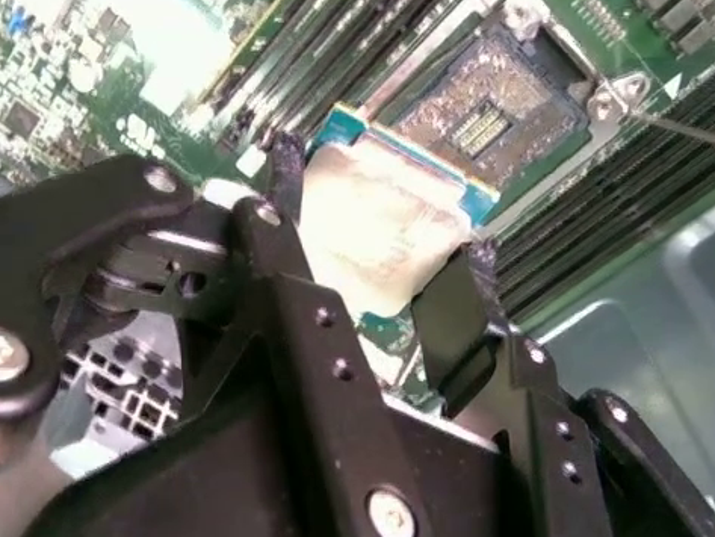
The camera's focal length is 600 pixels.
Point column 430, row 536 lies at roughly 6.3 cm from the camera.
A straight line from point column 56, row 17 to point column 179, row 150 would be 6.1 cm long.
The camera sees point column 56, row 17 at a depth of 19.6 cm.
From the look of it, point column 402, row 165 is 13.9 cm from the camera.
Point column 179, row 150 has a depth from the camera of 22.9 cm.
The distance from the camera to point column 498, row 456 comes out to 9.2 cm.
From the viewpoint of this photo, point column 436, row 203 is 14.2 cm away.
